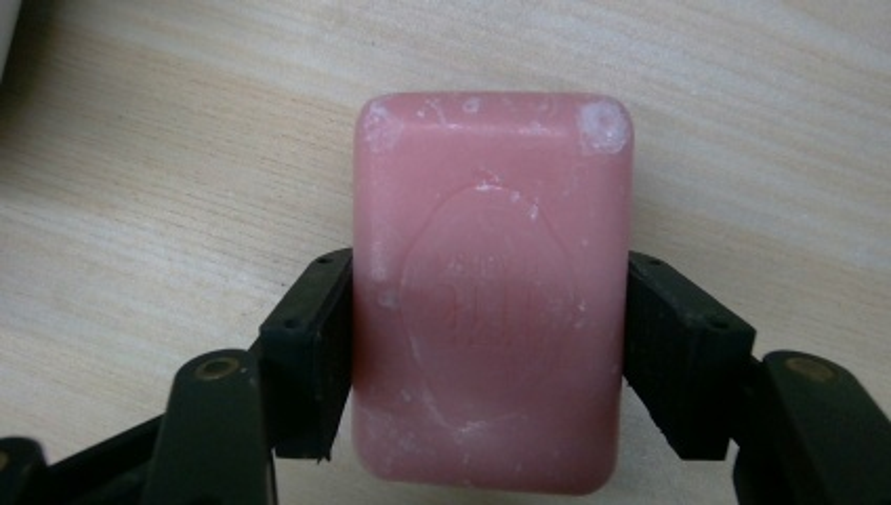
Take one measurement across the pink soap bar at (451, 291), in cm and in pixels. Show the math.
Physical span: about 4.8 cm
Endpoints: (353, 290), (622, 294)
Span in pixels = sqrt((622 - 353)^2 + (294 - 290)^2) = 269 px
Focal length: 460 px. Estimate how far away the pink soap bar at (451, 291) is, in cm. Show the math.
Depth = focal length * physical span / span in pixels = 460 * 4.8 / 269 = 8.2 cm
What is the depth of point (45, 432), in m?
0.126
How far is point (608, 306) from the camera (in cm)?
7.9
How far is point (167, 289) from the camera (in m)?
0.120
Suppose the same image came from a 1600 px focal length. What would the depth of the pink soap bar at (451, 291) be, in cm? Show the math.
Depth = focal length * physical span / span in pixels = 1600 * 4.8 / 269 = 28.6 cm
